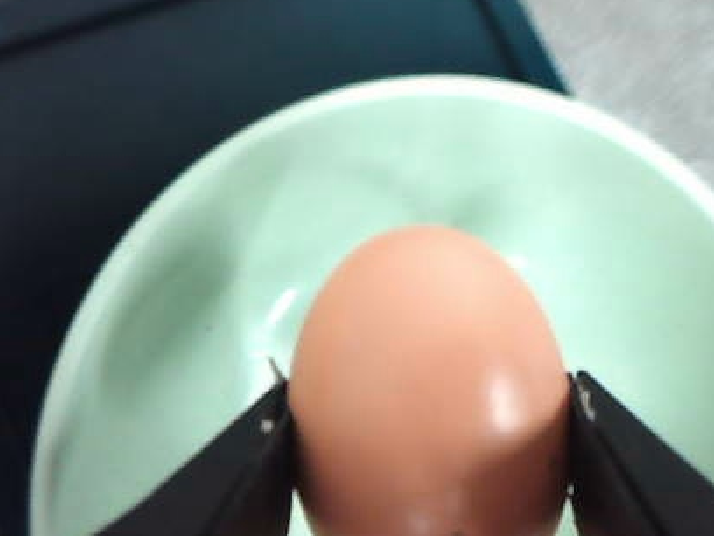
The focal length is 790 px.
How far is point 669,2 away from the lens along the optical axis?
229mm

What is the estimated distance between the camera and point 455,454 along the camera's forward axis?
10.0 cm

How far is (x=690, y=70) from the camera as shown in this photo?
226 mm

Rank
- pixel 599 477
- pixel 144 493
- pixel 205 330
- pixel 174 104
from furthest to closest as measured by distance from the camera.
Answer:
pixel 174 104 → pixel 205 330 → pixel 144 493 → pixel 599 477

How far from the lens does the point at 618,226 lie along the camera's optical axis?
16.4 centimetres

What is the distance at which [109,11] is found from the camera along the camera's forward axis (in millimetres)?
196

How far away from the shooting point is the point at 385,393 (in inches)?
4.06

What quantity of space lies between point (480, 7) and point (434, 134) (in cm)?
7.8

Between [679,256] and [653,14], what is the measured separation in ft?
0.338

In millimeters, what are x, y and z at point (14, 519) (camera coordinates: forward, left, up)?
(176, 69, -51)

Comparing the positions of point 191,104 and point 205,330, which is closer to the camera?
point 205,330

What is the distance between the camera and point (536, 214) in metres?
0.172

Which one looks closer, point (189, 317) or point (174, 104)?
point (189, 317)

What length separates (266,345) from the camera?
186 millimetres

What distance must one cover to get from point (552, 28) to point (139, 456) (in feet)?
0.513

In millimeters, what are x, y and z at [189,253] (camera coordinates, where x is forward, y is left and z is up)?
(144, 29, 3)

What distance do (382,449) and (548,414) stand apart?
0.023 metres

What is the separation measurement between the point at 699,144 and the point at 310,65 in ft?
0.374

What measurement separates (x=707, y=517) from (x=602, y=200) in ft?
0.292

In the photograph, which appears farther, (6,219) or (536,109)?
(6,219)

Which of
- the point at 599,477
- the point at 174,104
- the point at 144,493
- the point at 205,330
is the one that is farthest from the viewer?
the point at 174,104

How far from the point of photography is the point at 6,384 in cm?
18.1

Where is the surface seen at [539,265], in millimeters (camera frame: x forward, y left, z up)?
(183, -43, 0)
